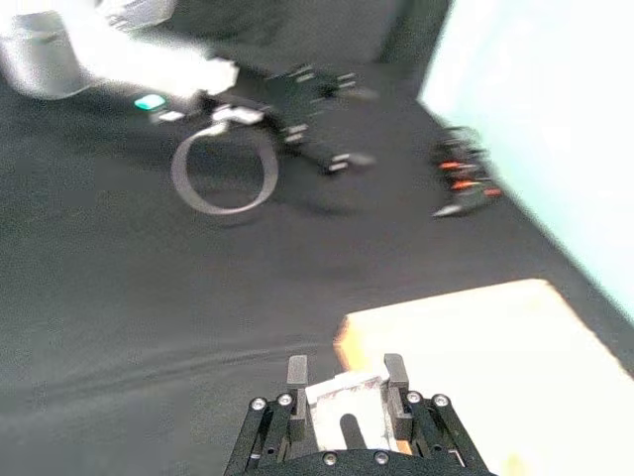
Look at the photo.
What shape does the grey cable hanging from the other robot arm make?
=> A round loop
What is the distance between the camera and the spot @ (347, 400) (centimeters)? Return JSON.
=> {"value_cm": 17.3}
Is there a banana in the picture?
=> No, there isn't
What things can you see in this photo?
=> Robot arm, grippers, looped cable, pale box-like object, dark item with orange parts, black cloth
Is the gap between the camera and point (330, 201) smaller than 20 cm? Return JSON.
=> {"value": false}
